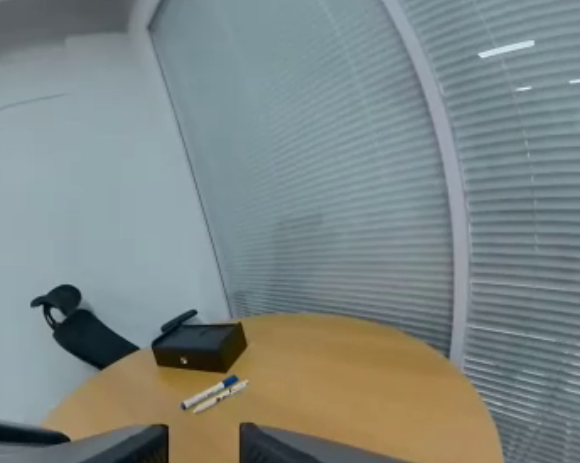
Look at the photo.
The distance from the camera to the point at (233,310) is 143.0 cm.
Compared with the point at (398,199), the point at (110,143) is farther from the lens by 54.0 cm.
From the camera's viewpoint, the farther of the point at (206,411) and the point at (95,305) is the point at (95,305).
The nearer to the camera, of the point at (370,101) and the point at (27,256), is the point at (370,101).
